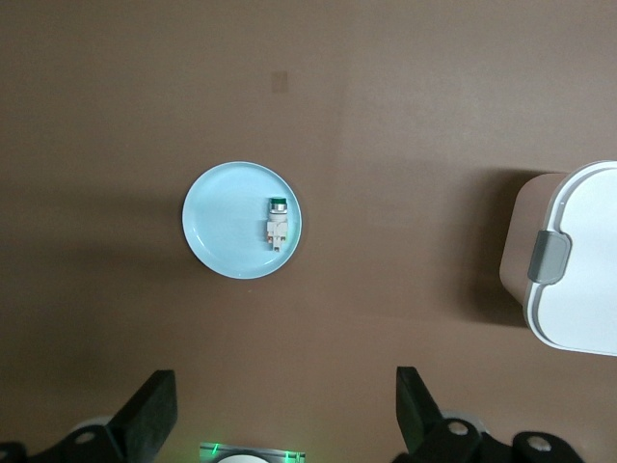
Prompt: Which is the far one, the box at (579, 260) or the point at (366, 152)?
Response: The point at (366, 152) lies farther out.

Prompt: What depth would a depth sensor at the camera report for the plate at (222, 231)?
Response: The plate at (222, 231) sits about 596 mm away.

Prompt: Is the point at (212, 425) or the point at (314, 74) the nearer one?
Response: That would be the point at (314, 74).

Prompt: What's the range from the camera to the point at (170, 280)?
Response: It's roughly 621 mm from the lens.

